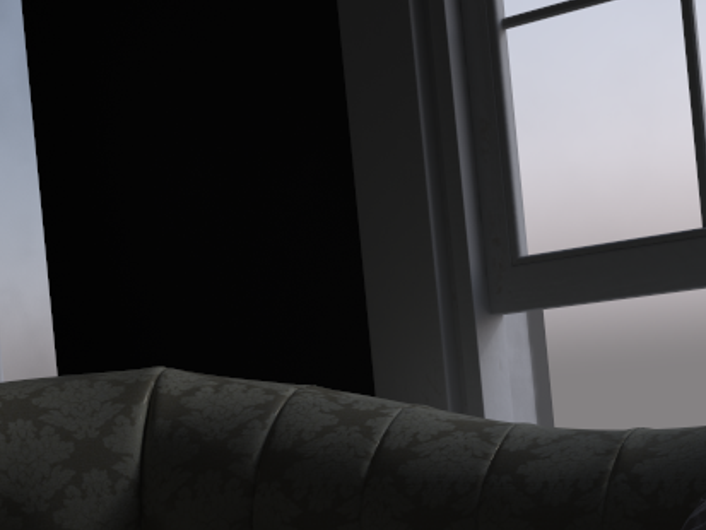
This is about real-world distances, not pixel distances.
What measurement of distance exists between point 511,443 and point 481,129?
0.85 meters

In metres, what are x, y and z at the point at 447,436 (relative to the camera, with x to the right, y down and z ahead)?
(0.15, 0.27, 2.37)

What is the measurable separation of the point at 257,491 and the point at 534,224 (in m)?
0.82

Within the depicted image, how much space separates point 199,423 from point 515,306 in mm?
699

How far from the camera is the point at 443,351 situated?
291 cm

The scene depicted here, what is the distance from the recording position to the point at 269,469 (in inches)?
96.1

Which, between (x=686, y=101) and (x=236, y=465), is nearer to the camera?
(x=236, y=465)

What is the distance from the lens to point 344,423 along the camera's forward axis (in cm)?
247

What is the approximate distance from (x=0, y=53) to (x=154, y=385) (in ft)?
7.15

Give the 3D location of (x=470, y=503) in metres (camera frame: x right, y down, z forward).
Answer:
(0.18, 0.35, 2.23)

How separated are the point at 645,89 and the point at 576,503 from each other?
0.93m

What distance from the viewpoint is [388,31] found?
300cm

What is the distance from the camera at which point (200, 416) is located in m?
2.55

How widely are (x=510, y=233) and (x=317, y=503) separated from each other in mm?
785

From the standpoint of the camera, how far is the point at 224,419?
2533mm

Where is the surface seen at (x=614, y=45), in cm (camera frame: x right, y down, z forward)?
(48, -40, 280)

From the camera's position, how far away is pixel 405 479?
2.31 metres

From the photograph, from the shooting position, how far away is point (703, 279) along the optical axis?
265 centimetres

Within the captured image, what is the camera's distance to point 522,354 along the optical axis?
3240 millimetres
